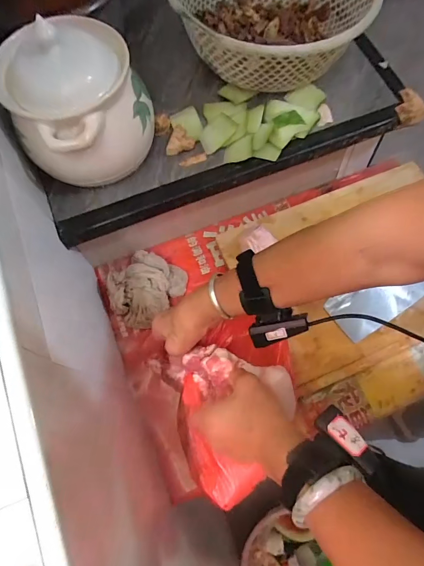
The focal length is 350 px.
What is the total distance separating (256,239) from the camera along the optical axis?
0.55 meters

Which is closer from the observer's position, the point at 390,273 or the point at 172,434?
the point at 390,273

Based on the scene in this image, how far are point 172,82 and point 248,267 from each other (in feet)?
1.15

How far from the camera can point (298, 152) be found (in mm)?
533

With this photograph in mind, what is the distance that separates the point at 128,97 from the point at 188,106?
0.14 meters

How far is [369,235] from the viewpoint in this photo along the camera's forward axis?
0.29 metres

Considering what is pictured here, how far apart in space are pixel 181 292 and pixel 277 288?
10.25 inches

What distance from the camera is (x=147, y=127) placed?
19.40 inches

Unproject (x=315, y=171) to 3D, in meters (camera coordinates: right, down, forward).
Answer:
(0.198, -0.205, 0.674)

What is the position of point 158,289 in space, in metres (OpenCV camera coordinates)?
(-0.083, 0.014, 0.569)

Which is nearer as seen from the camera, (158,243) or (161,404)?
(161,404)

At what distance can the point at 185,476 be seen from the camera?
48.1 cm

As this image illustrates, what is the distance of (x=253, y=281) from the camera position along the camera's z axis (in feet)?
1.24

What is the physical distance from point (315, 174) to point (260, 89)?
0.19 m

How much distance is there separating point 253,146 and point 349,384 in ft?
1.25

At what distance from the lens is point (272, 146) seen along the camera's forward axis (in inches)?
20.67

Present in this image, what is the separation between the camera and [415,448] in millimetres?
1028

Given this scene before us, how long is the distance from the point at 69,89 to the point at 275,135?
269mm

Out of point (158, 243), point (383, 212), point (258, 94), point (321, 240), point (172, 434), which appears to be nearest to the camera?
point (383, 212)

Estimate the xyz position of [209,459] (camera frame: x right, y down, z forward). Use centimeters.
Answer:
(-0.2, 20.5, 38.4)

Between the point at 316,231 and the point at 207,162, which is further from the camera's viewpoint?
the point at 207,162

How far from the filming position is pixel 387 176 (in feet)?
2.11

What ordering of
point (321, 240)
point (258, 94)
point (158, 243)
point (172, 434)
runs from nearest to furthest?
point (321, 240) → point (172, 434) → point (258, 94) → point (158, 243)
